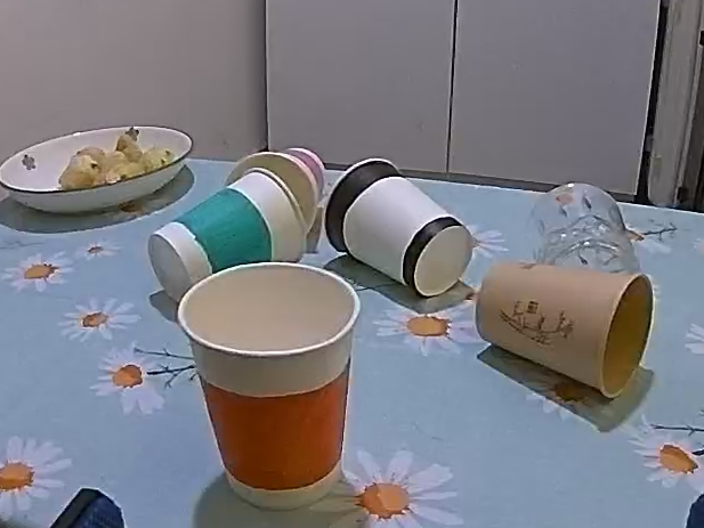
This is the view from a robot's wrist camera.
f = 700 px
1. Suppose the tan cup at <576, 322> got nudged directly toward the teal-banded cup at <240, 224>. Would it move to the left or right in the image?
left
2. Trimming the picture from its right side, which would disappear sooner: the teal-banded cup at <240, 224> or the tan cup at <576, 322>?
the tan cup
